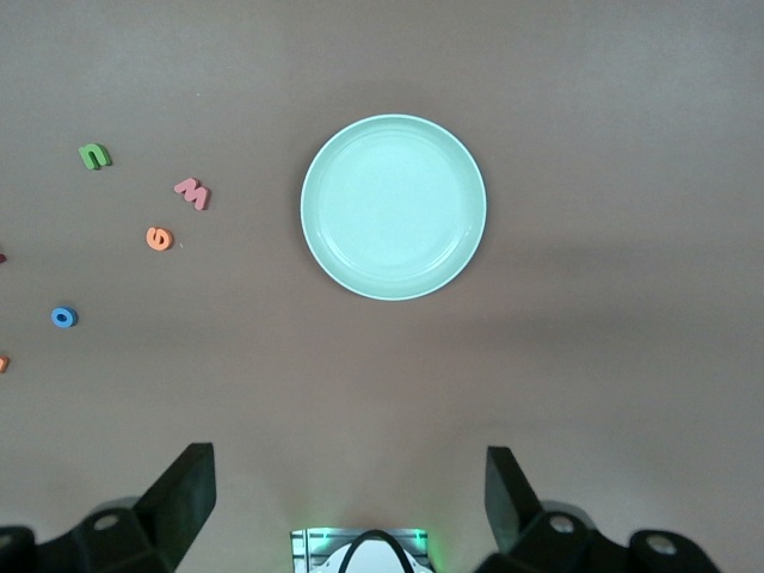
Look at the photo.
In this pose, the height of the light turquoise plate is 0.020 m.
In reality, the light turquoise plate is 0.196 m wide.
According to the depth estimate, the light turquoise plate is 0.512 m from the camera.
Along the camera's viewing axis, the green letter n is 0.492 m out.
